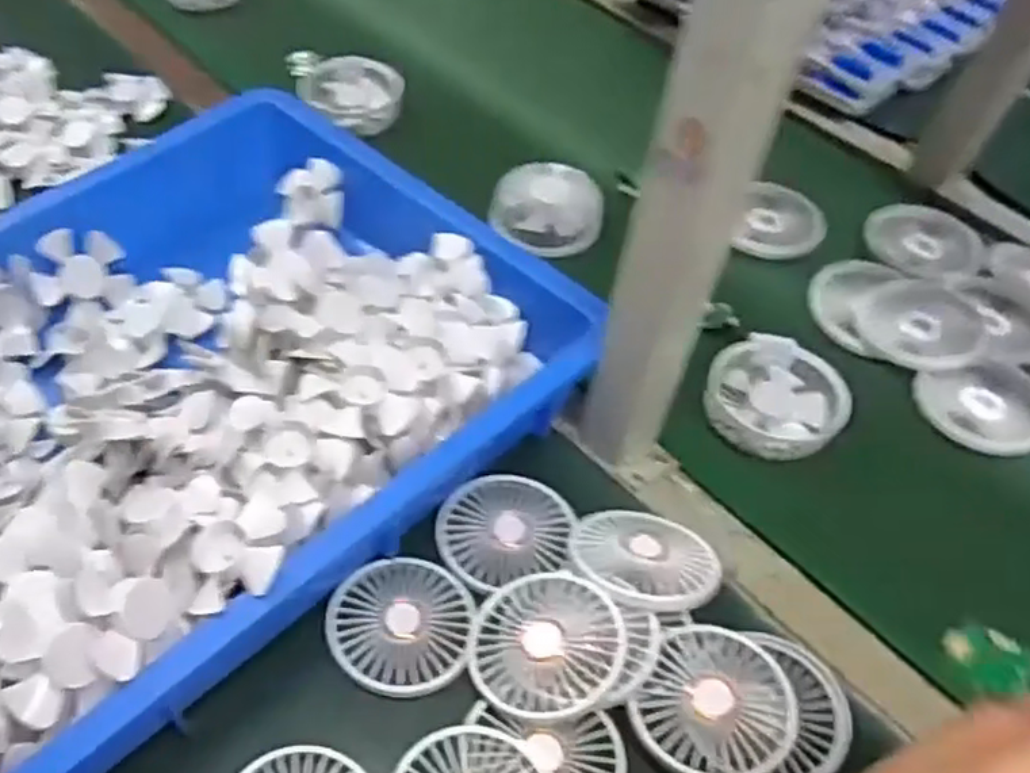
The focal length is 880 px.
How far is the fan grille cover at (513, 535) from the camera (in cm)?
56.3
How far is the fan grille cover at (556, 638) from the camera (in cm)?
50.0
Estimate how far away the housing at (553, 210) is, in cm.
73.9
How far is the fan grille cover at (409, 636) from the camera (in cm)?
53.0
